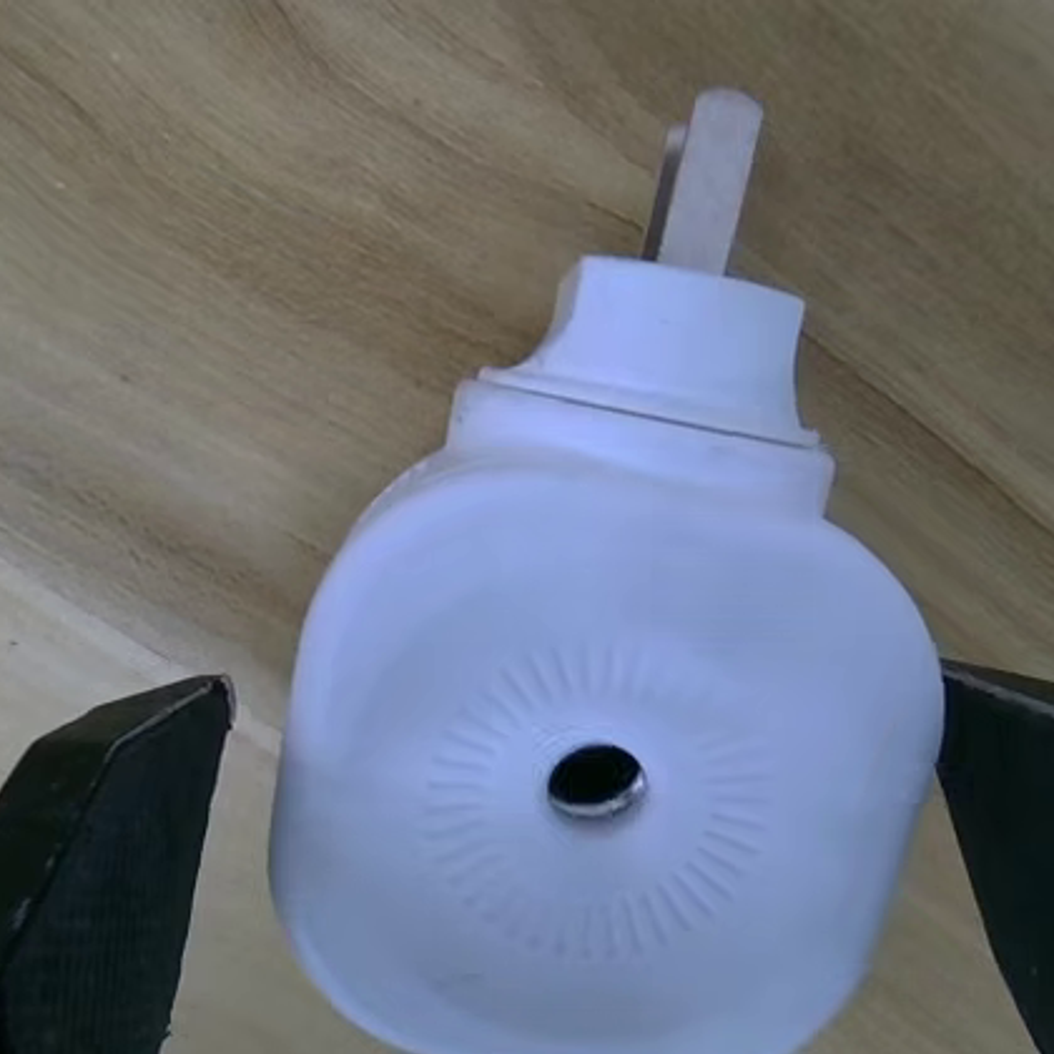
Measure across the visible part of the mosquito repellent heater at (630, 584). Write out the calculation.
Real span ≈ 5.0 cm
Edges: (353, 534), (928, 639)
Apparent span = √((928 - 353)² + (639 - 534)²) = 585 px
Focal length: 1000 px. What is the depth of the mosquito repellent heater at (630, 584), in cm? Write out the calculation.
Distance = focal length × real span / apparent span = 1000 × 5.0 / 585 = 8.5 cm
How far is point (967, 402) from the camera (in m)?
0.114
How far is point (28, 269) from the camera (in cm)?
11.3
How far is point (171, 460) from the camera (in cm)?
11.9
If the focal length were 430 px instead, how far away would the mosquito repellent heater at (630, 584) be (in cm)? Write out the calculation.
Distance = focal length × real span / apparent span = 430 × 5.0 / 585 = 3.7 cm
